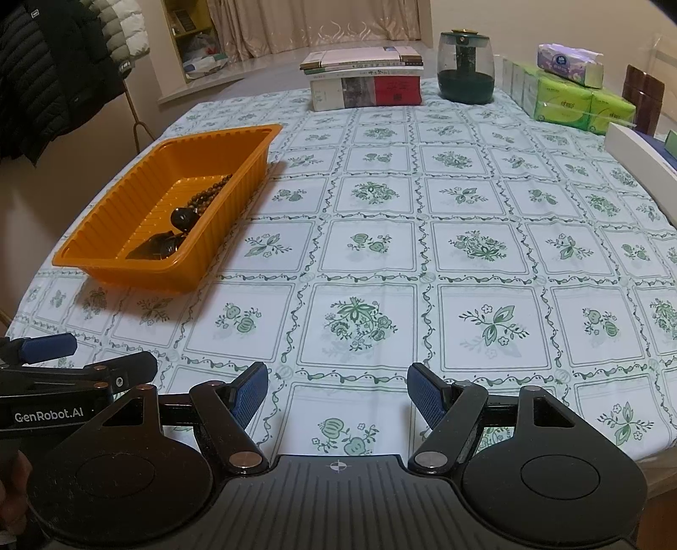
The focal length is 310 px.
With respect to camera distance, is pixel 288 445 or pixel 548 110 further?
pixel 548 110

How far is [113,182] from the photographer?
506 millimetres

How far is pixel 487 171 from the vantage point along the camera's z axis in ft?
1.149

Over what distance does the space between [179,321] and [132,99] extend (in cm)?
170.8

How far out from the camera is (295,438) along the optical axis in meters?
0.183

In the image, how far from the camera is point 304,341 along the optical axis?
230 mm

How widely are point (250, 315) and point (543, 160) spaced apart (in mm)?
433

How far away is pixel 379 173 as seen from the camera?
369 millimetres

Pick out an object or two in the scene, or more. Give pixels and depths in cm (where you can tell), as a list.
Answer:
- white box (634, 146)
- dark green glass jar (465, 70)
- tray (105, 211): 31.2 cm
- beads (211, 190)

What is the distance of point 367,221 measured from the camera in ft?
1.017

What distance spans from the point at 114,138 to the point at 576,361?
1.916 meters

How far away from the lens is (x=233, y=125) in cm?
58.4

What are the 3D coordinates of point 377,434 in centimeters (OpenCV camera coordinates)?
(2.4, 8.7, 17.9)

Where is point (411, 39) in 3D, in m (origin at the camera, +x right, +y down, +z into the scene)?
(0.463, -1.601, 1.494)

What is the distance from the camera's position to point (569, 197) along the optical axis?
0.970 ft

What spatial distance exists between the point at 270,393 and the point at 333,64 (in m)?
0.579

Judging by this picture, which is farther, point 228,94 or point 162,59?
point 162,59

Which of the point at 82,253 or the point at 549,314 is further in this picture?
the point at 82,253
